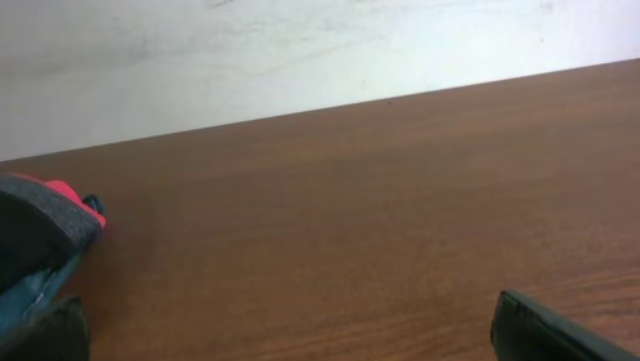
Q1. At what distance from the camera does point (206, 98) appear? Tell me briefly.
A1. About 59.5 cm.

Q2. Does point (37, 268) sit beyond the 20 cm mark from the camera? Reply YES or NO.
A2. YES

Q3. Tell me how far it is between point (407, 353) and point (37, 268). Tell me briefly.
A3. About 27.1 cm.

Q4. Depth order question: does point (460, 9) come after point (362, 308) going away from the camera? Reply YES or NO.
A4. YES

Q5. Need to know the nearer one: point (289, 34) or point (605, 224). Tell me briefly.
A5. Point (605, 224) sits closer.

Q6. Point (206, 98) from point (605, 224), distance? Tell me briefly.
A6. My estimate is 49.0 cm.

